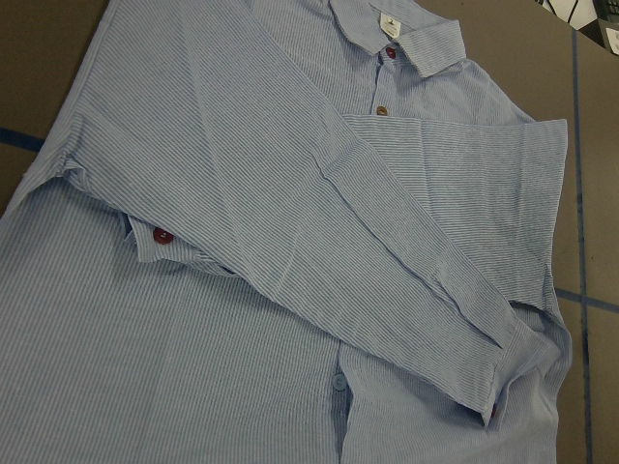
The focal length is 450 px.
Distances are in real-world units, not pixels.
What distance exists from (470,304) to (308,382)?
0.605 feet

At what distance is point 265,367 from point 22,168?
0.699 feet

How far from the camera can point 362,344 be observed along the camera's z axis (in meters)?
0.376

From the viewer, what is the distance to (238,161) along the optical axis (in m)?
0.357

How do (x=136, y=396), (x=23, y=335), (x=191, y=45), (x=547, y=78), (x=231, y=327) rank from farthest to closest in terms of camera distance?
(x=547, y=78) > (x=191, y=45) > (x=231, y=327) > (x=136, y=396) > (x=23, y=335)

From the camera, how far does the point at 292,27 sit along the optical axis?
1.355ft

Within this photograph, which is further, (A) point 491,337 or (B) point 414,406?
(A) point 491,337

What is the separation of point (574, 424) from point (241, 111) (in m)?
0.478

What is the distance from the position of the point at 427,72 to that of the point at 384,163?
0.402 ft

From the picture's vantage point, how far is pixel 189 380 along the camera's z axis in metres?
0.310

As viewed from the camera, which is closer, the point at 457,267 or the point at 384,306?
the point at 384,306

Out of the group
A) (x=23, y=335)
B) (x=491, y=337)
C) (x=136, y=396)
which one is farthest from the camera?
(x=491, y=337)

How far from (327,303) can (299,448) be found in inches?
4.35

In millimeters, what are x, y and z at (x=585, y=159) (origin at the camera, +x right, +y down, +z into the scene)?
(368, -101, 600)

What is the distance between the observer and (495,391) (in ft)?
1.339

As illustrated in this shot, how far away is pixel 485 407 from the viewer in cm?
39.3

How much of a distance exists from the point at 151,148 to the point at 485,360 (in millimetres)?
344

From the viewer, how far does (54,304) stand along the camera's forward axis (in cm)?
28.1

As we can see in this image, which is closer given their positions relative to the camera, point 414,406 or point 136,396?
point 136,396

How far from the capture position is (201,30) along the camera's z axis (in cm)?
36.6

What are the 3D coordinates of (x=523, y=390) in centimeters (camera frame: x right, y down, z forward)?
(21.0, 15.3, 44.0)

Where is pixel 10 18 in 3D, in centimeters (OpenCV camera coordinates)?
(-20.3, -14.6, 30.1)

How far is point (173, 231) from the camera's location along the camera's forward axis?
1.022 ft
